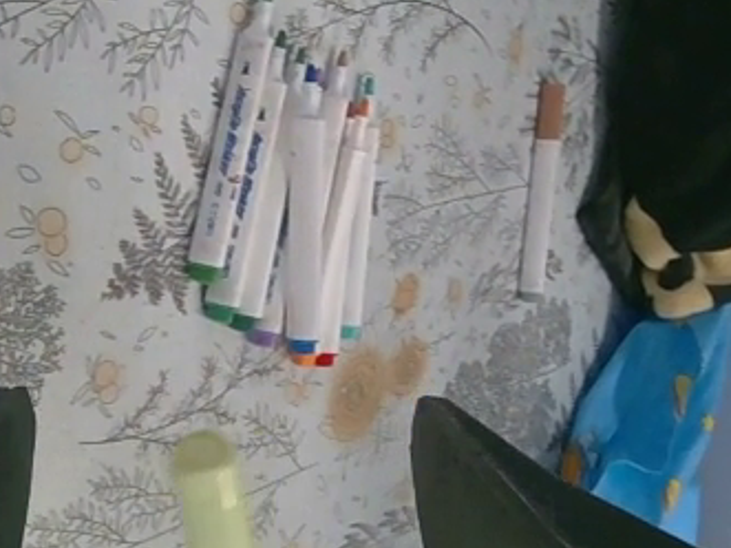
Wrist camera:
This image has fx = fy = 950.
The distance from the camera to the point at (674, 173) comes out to 582 mm.
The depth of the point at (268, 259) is 364 mm.
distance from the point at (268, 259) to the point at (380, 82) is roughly 108 mm
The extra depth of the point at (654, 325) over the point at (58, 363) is 357 mm.
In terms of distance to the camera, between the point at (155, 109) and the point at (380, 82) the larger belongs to the point at (380, 82).
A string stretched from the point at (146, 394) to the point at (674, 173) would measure 367 mm.
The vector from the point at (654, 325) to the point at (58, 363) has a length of 462 mm.
